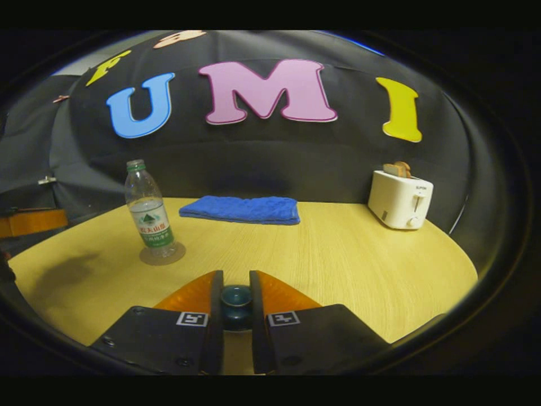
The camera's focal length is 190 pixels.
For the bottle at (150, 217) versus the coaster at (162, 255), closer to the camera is the bottle.
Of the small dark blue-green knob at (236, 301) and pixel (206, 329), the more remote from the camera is the small dark blue-green knob at (236, 301).
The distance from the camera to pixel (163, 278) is 251 millimetres.
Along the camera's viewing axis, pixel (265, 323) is 68 millimetres out.
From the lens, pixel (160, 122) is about 487 millimetres away.
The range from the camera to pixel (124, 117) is 449 millimetres.
